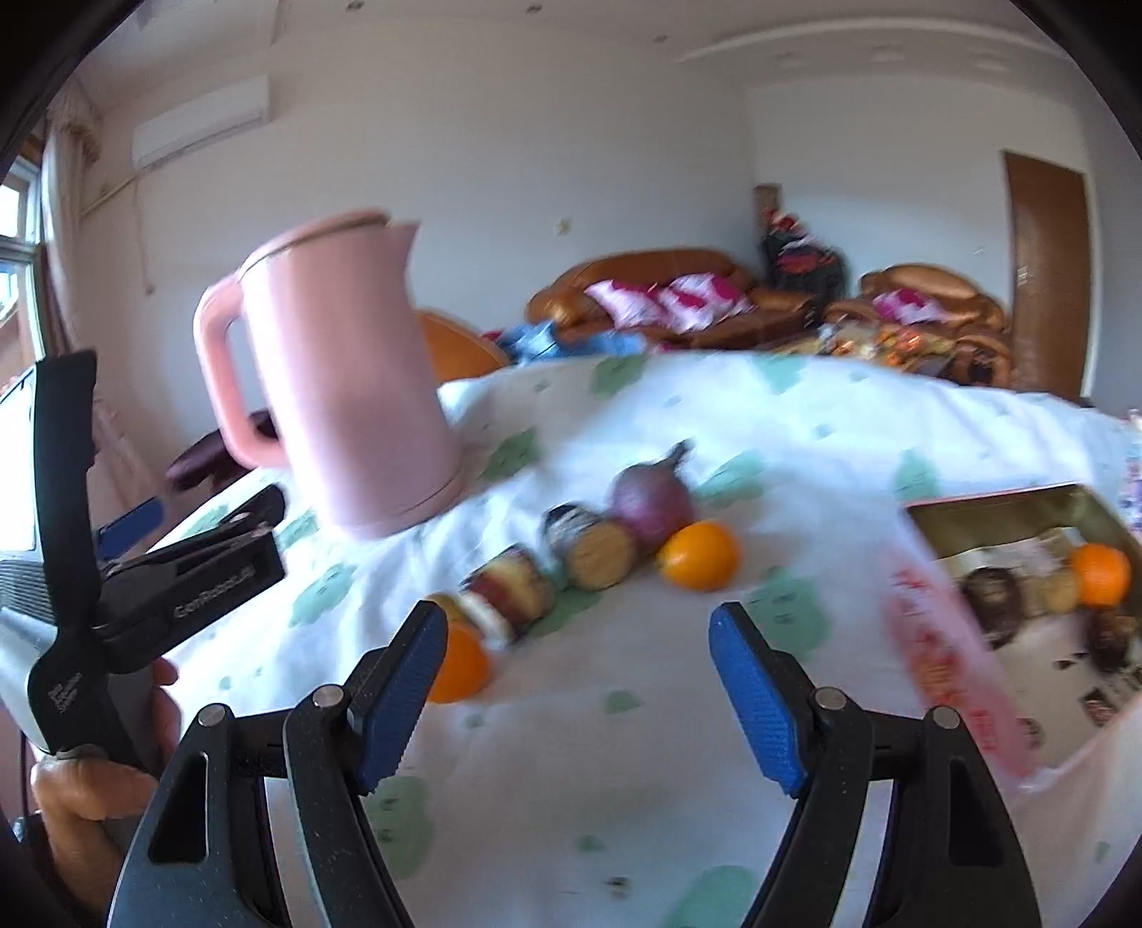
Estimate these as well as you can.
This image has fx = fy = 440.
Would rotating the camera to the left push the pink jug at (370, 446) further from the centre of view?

no

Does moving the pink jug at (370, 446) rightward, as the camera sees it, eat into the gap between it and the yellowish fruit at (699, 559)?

yes

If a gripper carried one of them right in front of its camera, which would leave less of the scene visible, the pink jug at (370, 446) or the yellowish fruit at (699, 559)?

the pink jug

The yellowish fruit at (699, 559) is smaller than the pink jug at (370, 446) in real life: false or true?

true

